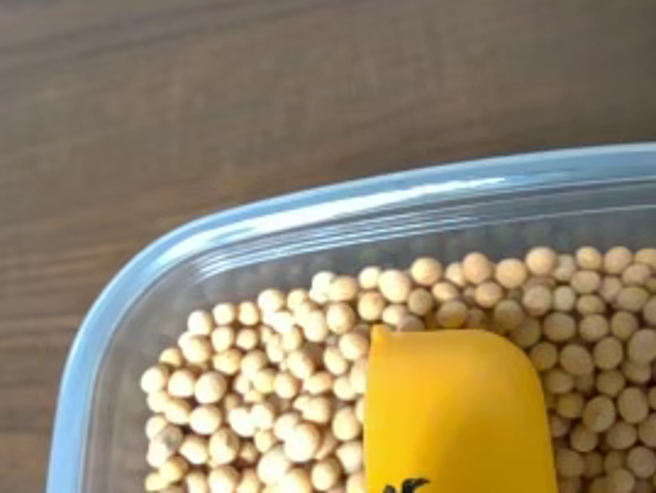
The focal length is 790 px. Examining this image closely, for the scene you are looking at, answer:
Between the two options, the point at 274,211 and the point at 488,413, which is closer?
the point at 488,413

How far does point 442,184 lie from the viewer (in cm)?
16.5

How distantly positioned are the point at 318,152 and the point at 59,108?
0.110 meters

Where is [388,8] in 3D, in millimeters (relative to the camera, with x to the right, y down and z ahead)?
(21, -82, 281)

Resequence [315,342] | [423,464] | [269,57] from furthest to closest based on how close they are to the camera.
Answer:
[269,57] → [315,342] → [423,464]

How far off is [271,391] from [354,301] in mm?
28

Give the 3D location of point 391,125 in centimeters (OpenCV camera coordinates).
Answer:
(2.1, -3.9, 26.0)

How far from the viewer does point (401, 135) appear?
0.257 meters

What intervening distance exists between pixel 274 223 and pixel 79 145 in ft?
0.496

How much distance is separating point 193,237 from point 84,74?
165 millimetres

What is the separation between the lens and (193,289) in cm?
18.0

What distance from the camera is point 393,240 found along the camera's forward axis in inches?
6.84

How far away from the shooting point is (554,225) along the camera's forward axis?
0.167m

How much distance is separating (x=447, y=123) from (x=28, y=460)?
0.557 feet

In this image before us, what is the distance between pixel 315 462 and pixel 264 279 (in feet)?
0.142

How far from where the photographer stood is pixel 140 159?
285 millimetres

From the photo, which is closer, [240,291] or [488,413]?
[488,413]

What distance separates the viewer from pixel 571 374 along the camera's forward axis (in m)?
0.162

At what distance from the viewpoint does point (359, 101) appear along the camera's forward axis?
0.877 feet

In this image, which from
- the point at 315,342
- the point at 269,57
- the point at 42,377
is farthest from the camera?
the point at 269,57

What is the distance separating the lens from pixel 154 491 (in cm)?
16.9

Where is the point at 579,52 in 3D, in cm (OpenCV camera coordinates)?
(7.9, -6.1, 25.1)

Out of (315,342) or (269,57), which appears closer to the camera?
(315,342)
